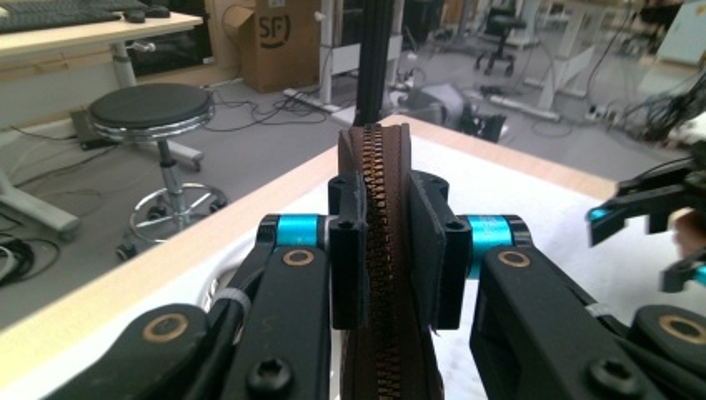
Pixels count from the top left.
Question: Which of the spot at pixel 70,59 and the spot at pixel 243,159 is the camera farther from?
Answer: spot at pixel 243,159

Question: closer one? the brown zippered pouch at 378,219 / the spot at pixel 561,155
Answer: brown zippered pouch at 378,219

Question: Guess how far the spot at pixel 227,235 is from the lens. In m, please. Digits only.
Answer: 0.40

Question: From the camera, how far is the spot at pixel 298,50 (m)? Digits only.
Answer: 2.56

